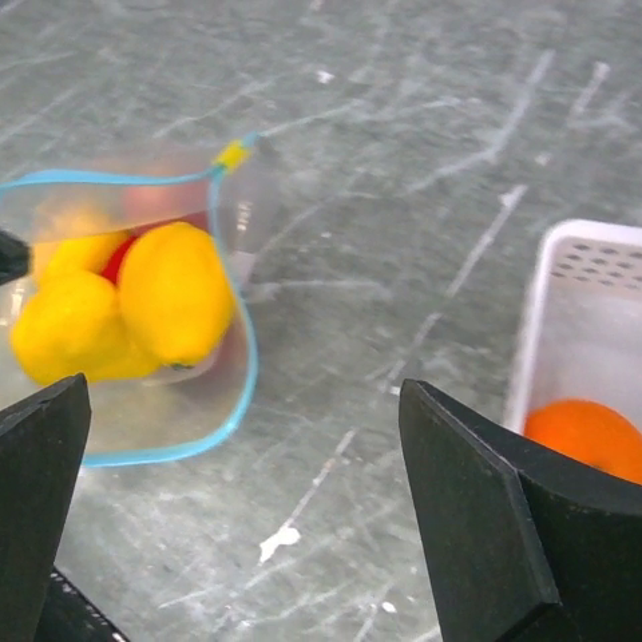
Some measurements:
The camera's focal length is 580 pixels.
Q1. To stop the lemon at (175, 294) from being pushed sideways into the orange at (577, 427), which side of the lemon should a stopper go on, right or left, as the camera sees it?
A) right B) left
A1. A)

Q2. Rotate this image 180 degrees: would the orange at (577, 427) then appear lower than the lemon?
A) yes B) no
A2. B)

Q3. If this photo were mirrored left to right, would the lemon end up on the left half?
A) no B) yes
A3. A)

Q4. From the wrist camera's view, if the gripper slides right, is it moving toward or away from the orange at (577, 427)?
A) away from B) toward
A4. B)

